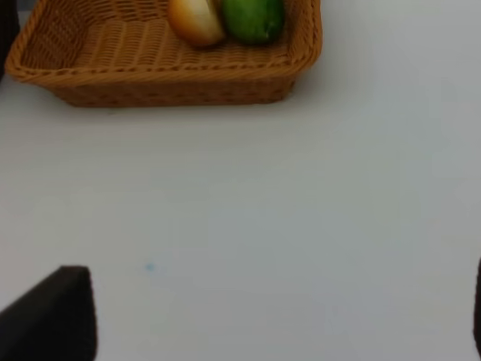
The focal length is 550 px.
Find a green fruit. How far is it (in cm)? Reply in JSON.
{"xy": [253, 5], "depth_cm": 52.2}
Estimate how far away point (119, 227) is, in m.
0.428
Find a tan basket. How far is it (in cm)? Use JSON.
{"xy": [97, 43], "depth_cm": 58.5}
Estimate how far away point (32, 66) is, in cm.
49.7
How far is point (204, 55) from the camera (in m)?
0.555
